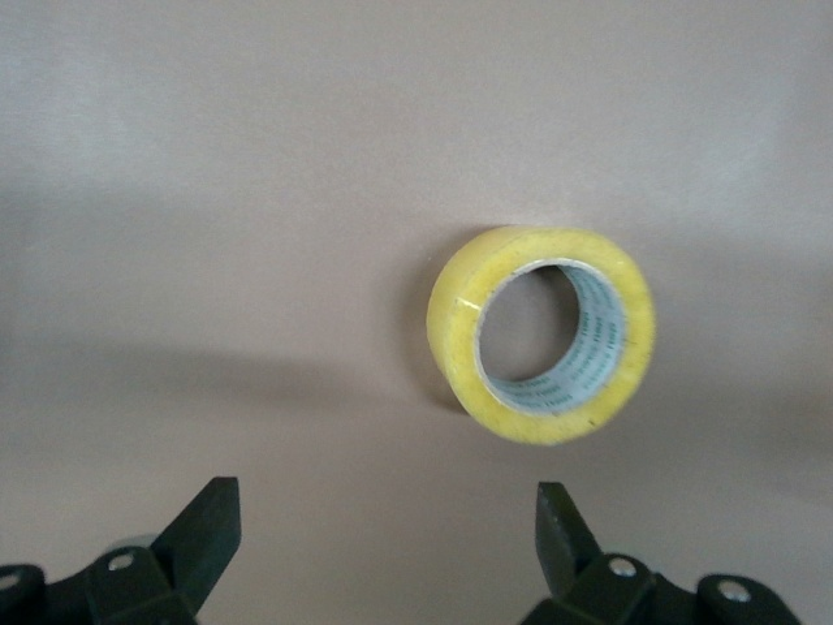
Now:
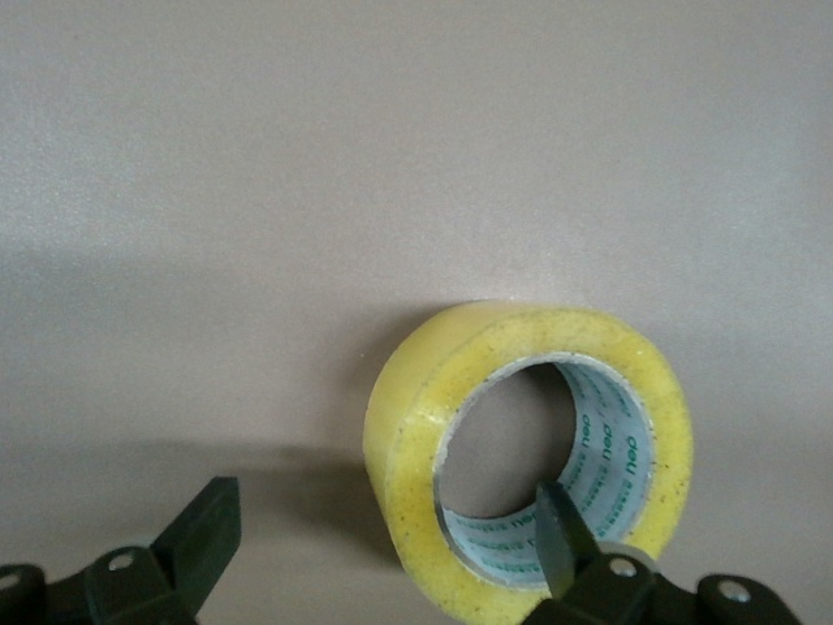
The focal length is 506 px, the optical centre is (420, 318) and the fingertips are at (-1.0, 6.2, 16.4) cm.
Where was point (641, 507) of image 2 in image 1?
[614, 369]
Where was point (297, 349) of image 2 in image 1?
[382, 254]
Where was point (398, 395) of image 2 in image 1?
[454, 281]
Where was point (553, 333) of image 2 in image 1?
[560, 245]
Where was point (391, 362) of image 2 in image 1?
[449, 264]
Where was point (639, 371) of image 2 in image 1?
[619, 276]
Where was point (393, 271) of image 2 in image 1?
[454, 201]
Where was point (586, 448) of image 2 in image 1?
[583, 335]
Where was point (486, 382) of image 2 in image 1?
[512, 274]
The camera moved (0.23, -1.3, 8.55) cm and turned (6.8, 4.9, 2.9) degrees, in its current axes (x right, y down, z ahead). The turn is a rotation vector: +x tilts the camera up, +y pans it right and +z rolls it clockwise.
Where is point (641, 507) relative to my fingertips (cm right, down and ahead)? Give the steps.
In image 1: (614, 369)
Lens distortion: small
Corrected for the turn = (614, 369) rotated by (-6.8, -4.9, -2.9) degrees = (573, 420)
Parallax in y = 420 - 507 = -87 px
Pixels from centre = 420 - 318 = 102 px
Depth = (focal length * move down - pixels from centre * move ahead) / parallax = (506 * (-1.3) - 102 * 8.55) / (-87) = (-657.8 - 872.1) / (-87) = -1529.9 / (-87) = 17.6 cm
Right of the camera = (x - centre x) * depth / focal length = (641 - 420) * 17.6 / 506 = 7.7 cm
Down from the camera = (y - centre y) * depth / focal length = (507 - 318) * 17.6 / 506 = 6.6 cm
From the fingertips = (right, down, depth) - fingertips = (7.7, 6.6, 17.6) - (-1.0, 6.2, 16.4) = (8.7, 0.4, 1.2) cm
Between the fingers? no
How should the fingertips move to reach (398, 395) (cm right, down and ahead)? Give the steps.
In image 1: (454, 281)
Lens distortion: small
Corrected for the turn = (454, 281) rotated by (-6.8, -4.9, -2.9) degrees = (410, 341)
Parallax in y = 341 - 395 = -54 px
Pixels from centre = 341 - 318 = 23 px
Depth = (focal length * move down - pixels from centre * move ahead) / parallax = (506 * (-1.3) - 23 * 8.55) / (-54) = (-657.8 - 196.65) / (-54) = -854.45 / (-54) = 15.8 cm
Right of the camera = (x - centre x) * depth / focal length = (398 - 420) * 15.8 / 506 = -0.7 cm
Down from the camera = (y - centre y) * depth / focal length = (395 - 318) * 15.8 / 506 = 2.4 cm
From the fingertips = (right, down, depth) - fingertips = (-0.7, 2.4, 15.8) - (-1.0, 6.2, 16.4) = (0.3, -3.8, -0.6) cm
Between the fingers? no
